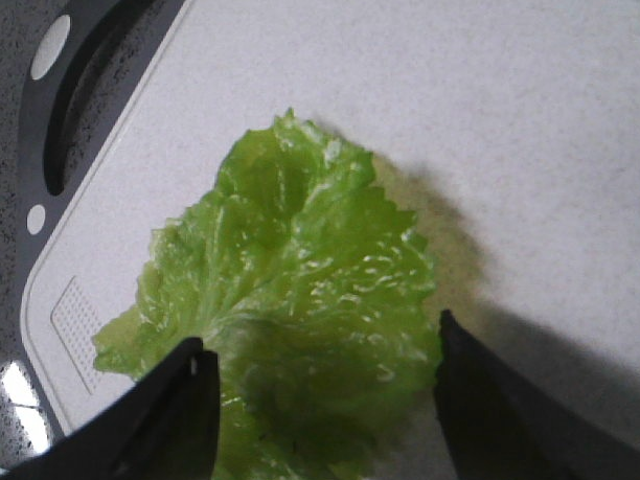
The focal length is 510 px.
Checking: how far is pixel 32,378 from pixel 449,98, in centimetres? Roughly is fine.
I'd say 22 cm.
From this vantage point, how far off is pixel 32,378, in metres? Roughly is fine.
Close to 0.24 m.
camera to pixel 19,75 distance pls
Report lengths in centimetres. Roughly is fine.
It's about 31 cm away.
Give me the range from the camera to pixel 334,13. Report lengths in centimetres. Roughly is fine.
It's about 18 cm away.
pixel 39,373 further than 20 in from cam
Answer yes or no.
no
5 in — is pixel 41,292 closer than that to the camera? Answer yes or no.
no
